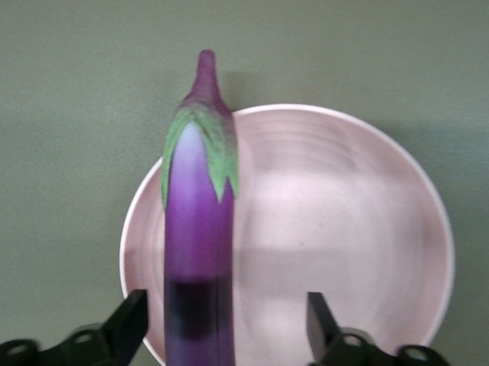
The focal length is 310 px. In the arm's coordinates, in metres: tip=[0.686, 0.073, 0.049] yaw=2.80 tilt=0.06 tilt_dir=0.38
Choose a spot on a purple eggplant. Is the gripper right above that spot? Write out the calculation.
Purple eggplant: at (199, 168)
Spot straight below the gripper: (227, 313)
Offset right in the picture ~ -0.007 m
Offset up in the picture ~ 0.077 m
Picture right, in the arm's axes = (cos(yaw), sin(yaw)) = (cos(2.80), sin(2.80)) = (-0.942, 0.335)
Picture up, in the arm's axes = (-sin(yaw), cos(yaw)) = (-0.335, -0.942)
Move = offset right * picture right + offset up * picture up = -0.007 * (-0.942, 0.335) + 0.077 * (-0.335, -0.942) = (-0.019, -0.075) m
Goal = tip + move = (0.686, 0.073) + (-0.019, -0.075) = (0.667, -0.002) m
Length of the move = sqrt((-0.019)**2 + (-0.075)**2) = 0.077 m
Lined up (within 0.02 m)? 0.077 >= 0.02, so no
